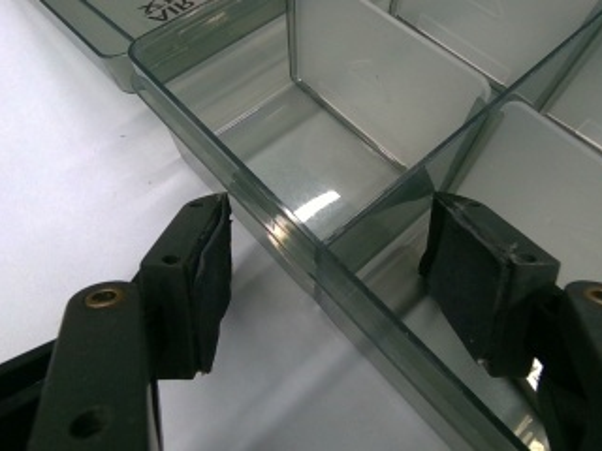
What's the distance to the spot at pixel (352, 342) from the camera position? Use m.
Close to 0.101m.
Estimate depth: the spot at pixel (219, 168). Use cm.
8.2cm from the camera.
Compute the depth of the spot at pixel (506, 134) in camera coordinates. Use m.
Maybe 0.084m.
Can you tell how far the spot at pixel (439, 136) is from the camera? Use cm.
Looks like 10.1cm.
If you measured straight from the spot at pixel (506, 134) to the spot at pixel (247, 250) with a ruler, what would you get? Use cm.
Approximately 7.0cm.
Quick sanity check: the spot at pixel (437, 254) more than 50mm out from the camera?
yes
